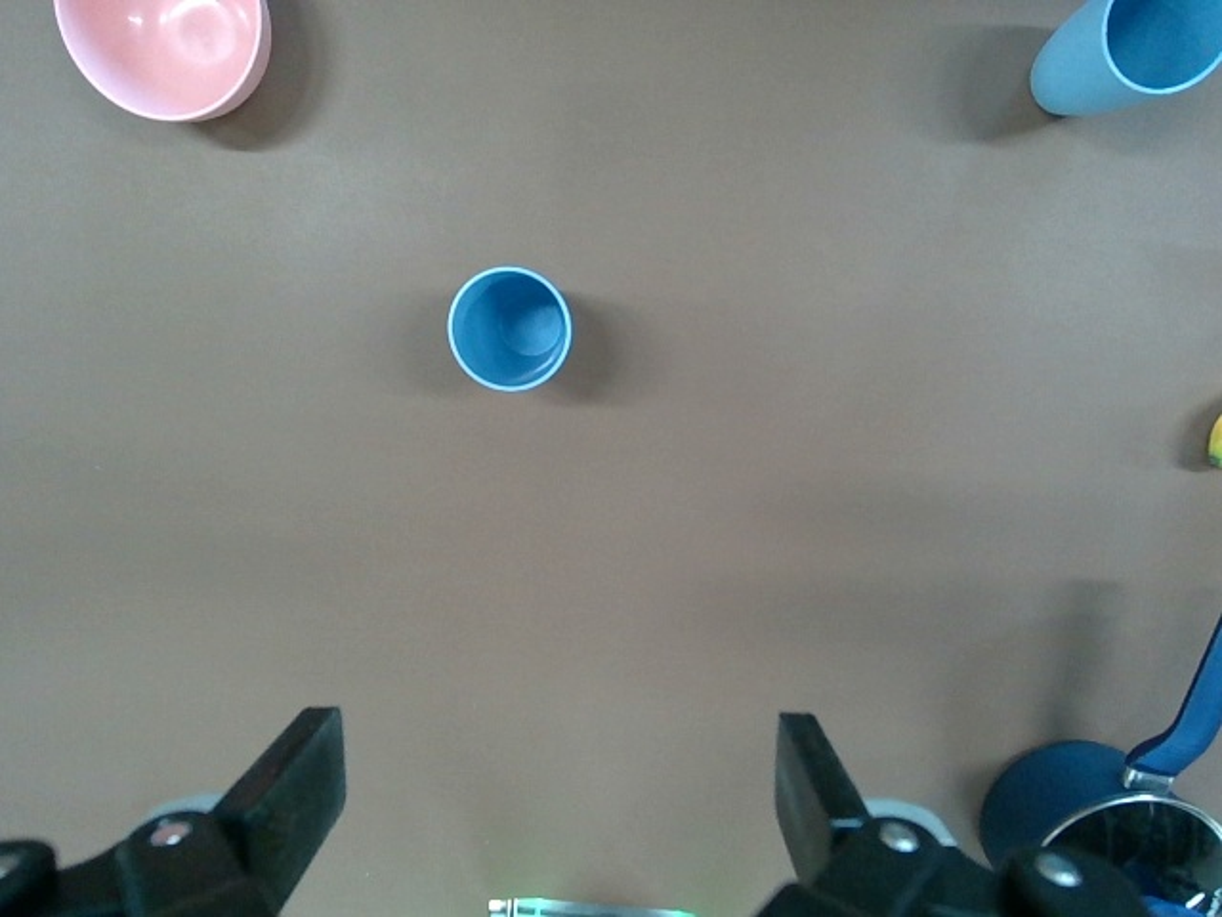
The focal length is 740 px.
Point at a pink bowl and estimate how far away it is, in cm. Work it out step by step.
Location: (167, 58)
Opposite edges: (75, 61), (268, 61)
Size in the image = 268 - 75 = 193 px
Actual size: about 12.4 cm
Distance = focal length * actual size / size in the image = 740 * 12.4 / 193 = 47.5 cm
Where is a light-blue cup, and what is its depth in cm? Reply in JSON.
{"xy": [510, 323], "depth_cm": 57.1}
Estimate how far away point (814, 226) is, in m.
0.56
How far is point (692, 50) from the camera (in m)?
0.53
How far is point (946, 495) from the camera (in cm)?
59.8
